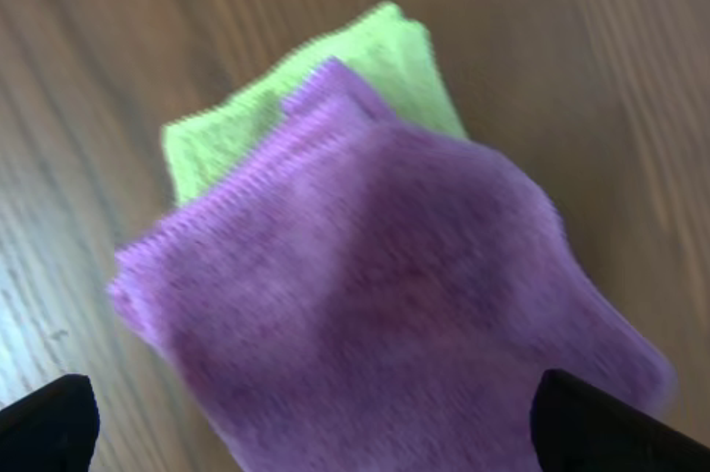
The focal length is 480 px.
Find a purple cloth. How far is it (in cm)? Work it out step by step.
Position in the image: (363, 298)
Edge pixels: (228, 444), (544, 195)
Size in pixels = √((544 - 228)² + (444 - 195)²) = 402 px
Actual size ≈ 12.9 cm
Depth = focal length × actual size / size in pixels = 480 × 12.9 / 402 = 15.4 cm
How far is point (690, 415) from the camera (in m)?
0.255
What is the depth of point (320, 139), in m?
0.157
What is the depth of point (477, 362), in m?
0.153
